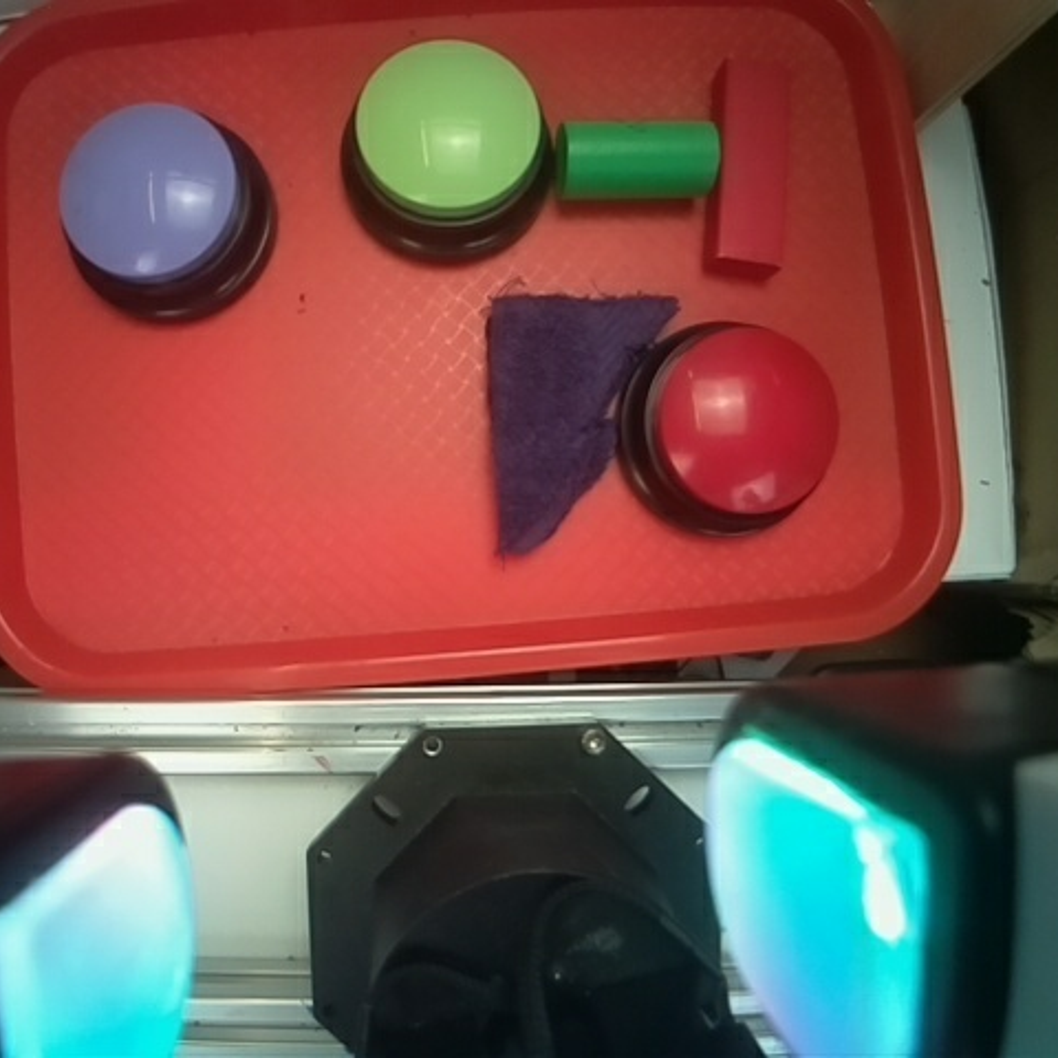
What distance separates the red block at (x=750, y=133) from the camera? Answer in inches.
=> Maybe 11.6 in.
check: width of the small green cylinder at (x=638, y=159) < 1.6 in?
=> Yes
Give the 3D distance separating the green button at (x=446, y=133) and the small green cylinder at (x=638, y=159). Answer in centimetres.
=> I'd say 7.8 cm.
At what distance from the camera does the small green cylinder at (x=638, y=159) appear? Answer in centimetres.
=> It's roughly 28.6 cm from the lens.
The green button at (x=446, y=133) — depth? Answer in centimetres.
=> That's 27.6 cm.
